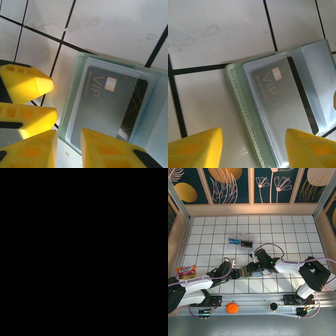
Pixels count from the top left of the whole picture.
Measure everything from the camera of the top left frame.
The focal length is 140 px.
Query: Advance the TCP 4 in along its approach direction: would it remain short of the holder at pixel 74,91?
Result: no
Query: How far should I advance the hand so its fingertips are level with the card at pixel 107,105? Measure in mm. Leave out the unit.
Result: 32
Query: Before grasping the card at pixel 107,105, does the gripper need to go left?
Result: no
